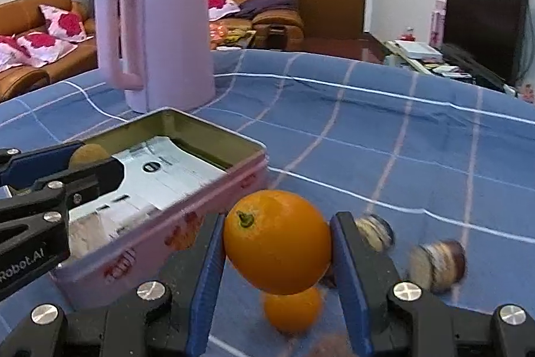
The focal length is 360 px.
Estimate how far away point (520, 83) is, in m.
1.430
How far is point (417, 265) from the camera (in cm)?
21.9
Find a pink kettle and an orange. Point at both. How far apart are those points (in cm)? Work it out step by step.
Pink kettle: at (151, 5), depth ~ 42.3 cm
Orange: at (275, 233), depth ~ 10.4 cm
Gap across the image ~ 24.4 cm
Depth gap = 42.3 - 10.4 = 31.9 cm
Distance = sqrt(gap across the image**2 + depth gap**2) = sqrt(24.4**2 + 31.9**2) = 40.2 cm
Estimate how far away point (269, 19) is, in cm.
331.9
